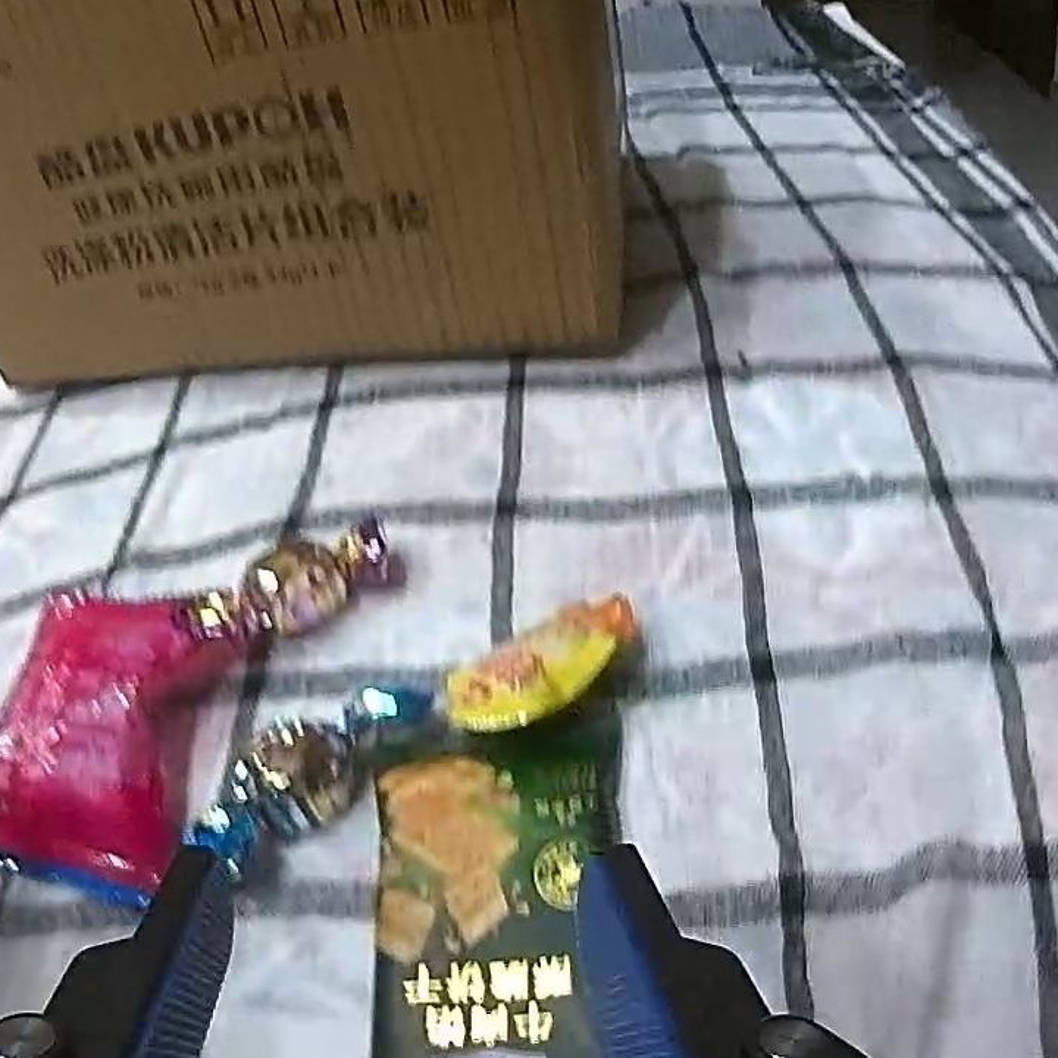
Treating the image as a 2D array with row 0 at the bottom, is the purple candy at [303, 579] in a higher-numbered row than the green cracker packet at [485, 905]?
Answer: yes
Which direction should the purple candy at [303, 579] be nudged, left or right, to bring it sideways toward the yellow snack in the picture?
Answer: right
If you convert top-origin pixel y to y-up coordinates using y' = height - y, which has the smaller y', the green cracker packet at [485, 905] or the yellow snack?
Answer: the green cracker packet
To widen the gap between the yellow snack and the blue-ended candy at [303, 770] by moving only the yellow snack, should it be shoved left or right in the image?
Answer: right
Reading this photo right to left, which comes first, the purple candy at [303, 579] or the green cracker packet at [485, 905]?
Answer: the green cracker packet
